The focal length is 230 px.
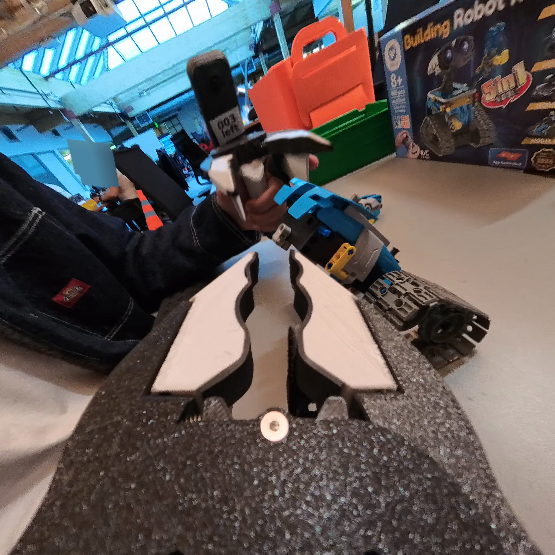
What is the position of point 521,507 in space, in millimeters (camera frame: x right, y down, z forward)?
(129, 122, 123)

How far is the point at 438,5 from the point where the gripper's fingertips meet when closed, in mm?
492

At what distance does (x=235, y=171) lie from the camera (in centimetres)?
24.0

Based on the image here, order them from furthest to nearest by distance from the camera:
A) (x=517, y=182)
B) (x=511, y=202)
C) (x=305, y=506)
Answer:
(x=517, y=182)
(x=511, y=202)
(x=305, y=506)

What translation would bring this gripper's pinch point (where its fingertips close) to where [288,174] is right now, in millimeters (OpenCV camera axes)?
(14, -102, 113)

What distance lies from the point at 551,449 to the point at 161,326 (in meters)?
0.222

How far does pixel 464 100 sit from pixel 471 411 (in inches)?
17.56

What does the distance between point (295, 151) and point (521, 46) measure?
0.310 m

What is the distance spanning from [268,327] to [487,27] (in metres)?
0.466

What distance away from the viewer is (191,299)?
0.312 ft

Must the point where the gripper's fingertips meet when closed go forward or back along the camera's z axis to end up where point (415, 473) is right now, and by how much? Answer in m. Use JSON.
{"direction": "back", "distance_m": 0.108}

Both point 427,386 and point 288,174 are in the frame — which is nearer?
point 427,386

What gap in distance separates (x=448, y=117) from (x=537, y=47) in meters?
0.136

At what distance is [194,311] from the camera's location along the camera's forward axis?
0.089 metres

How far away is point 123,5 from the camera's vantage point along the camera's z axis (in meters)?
4.345

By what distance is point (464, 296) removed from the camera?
0.744ft

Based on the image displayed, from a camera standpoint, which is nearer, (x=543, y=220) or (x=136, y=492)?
(x=136, y=492)

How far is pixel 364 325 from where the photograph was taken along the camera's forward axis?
0.082m

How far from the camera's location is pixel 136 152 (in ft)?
4.303

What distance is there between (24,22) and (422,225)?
591.8 cm

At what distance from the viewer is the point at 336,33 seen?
645 mm

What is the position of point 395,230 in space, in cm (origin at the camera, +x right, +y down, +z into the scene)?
(17.7, -7.0, 34.8)

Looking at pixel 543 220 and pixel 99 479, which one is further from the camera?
pixel 543 220

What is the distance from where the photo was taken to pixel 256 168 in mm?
275

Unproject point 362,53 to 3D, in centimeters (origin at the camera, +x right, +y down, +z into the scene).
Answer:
(24.2, -63.8, 66.4)

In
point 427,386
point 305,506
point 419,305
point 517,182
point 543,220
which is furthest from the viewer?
point 517,182

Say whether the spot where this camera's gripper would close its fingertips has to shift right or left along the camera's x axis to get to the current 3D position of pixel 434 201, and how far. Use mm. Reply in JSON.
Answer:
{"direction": "right", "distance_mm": 250}
